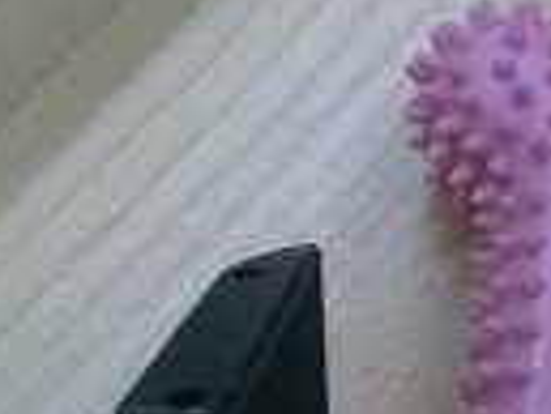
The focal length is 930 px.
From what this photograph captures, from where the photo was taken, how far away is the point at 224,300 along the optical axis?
9.2 centimetres

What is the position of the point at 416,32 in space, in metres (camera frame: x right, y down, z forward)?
(0.025, -0.031, 0.165)

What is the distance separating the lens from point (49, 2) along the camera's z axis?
18.1 centimetres

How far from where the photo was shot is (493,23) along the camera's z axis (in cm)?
13.3

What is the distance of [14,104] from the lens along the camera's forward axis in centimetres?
17.2

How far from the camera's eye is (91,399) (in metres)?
0.148

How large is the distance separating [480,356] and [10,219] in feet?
0.276

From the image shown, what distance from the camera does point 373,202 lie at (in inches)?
6.03

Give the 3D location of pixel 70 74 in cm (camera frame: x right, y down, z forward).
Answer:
(-3.4, -2.3, 17.3)

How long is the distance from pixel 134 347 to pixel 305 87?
0.052m

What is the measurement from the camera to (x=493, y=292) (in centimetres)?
11.9

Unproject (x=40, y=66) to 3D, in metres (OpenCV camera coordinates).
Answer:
(-0.039, -0.024, 0.175)

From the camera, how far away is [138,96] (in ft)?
0.555

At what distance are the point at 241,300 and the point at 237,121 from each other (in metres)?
0.076

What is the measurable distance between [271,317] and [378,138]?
7.6 centimetres

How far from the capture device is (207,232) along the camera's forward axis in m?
0.156
